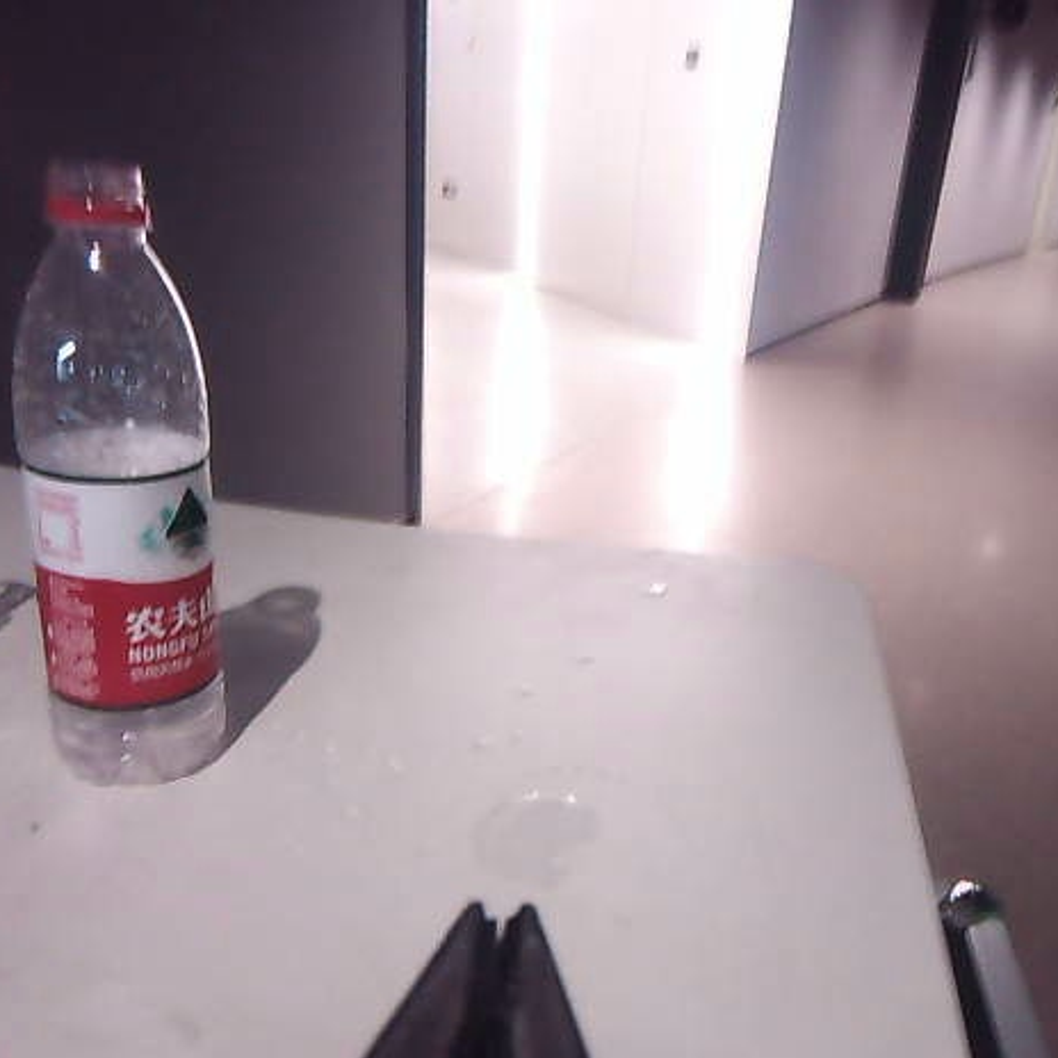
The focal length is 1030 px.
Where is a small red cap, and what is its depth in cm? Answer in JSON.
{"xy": [85, 192], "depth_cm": 35.4}
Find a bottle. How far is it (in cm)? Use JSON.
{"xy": [110, 420], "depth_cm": 36.1}
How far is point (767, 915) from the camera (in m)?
0.373
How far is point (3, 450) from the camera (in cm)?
169.8
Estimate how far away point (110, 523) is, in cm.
36.8
